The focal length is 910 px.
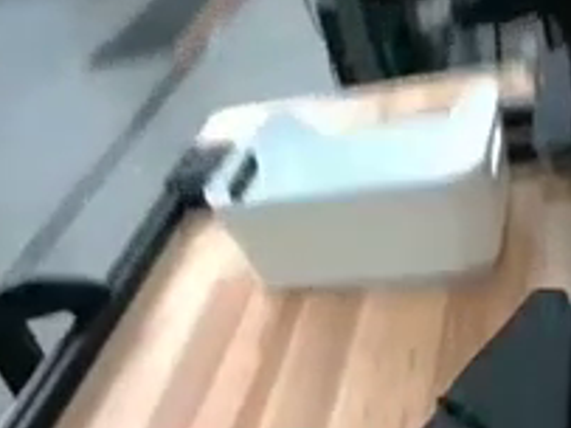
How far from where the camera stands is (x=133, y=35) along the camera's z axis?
14.524 feet

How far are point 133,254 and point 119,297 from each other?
55 mm

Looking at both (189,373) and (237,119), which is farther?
(237,119)

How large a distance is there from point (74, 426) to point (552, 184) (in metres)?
0.36

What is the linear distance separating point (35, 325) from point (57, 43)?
4107 mm

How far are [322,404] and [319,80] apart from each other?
2.85 m

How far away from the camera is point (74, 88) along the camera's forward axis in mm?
4018

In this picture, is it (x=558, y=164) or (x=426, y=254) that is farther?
(x=558, y=164)

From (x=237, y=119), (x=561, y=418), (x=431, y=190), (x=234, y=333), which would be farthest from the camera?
(x=237, y=119)

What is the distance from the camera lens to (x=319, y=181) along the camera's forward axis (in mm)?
690

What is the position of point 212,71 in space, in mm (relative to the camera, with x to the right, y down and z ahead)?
(-270, -563, 3744)

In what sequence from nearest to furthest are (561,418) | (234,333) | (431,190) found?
1. (561,418)
2. (431,190)
3. (234,333)

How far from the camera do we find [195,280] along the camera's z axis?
2.356ft

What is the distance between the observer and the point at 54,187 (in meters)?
3.24

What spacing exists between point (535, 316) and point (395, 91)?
2.663 ft

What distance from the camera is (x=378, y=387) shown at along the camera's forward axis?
546mm

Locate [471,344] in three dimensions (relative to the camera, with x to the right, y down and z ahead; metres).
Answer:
(0.113, 0.080, 0.548)

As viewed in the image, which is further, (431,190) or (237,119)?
(237,119)

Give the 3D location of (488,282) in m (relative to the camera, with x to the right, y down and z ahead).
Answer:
(0.134, 0.046, 0.593)

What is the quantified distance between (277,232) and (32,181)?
2842mm

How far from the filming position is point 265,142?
73.1 centimetres

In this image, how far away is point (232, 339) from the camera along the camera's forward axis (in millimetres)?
639

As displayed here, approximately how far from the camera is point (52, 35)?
4.79m
